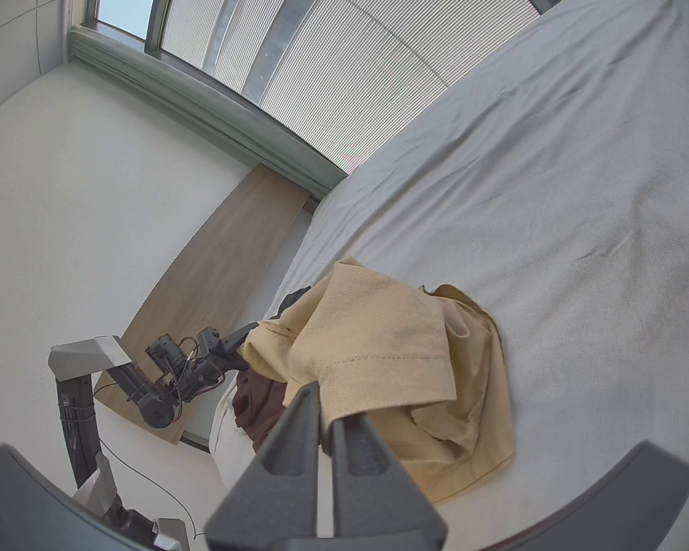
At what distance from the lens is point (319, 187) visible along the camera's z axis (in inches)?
54.35

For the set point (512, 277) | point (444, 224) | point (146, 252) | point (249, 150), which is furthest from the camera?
point (249, 150)

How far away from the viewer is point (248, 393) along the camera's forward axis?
1.621ft

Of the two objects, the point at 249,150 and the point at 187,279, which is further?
the point at 249,150

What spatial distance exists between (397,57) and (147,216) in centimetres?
143.0

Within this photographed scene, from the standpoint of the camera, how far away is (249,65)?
94.4cm

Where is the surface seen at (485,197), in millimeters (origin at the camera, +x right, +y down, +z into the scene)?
(222, -119, 323)

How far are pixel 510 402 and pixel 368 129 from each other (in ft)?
4.36

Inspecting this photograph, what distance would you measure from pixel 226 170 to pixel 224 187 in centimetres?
14.9

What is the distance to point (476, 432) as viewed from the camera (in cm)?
16.0

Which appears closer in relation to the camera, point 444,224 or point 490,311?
point 490,311

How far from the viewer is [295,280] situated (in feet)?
2.97

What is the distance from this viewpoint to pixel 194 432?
71.1 centimetres

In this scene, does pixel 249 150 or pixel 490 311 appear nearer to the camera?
pixel 490 311

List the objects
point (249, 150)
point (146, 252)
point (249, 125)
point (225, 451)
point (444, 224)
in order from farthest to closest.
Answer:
point (249, 150)
point (249, 125)
point (146, 252)
point (225, 451)
point (444, 224)

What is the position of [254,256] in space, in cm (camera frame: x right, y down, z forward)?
(-45.5, -9.6, 111.6)

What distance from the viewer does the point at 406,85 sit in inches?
35.69

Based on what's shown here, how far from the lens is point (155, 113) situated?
1.03 meters

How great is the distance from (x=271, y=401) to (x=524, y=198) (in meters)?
0.59

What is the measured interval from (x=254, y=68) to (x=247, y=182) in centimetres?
68.2

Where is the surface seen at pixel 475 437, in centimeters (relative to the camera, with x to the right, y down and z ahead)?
(10.9, 13.2, 15.6)

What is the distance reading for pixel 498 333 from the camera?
209mm

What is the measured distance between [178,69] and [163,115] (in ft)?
1.08
